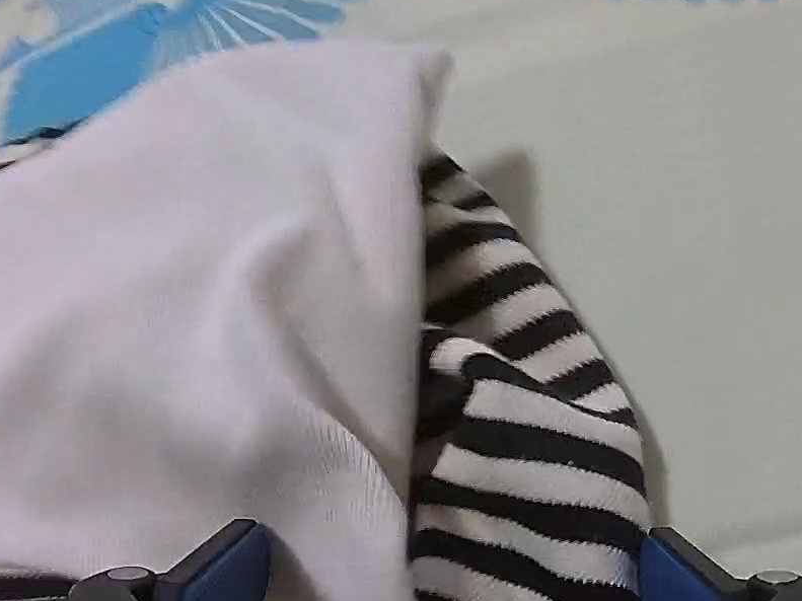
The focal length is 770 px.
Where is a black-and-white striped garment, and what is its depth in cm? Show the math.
Position in the image: (525, 491)
Opposite edges: (416, 463), (637, 434)
Size in pixels = √((637 - 416)² + (463 - 434)²) = 223 px
True size ≈ 5.0 cm
Depth = focal length · true size / size in pixels = 770 · 5.0 / 223 = 17.3 cm
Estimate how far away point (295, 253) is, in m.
0.169
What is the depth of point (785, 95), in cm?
22.8
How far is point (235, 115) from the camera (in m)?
0.188
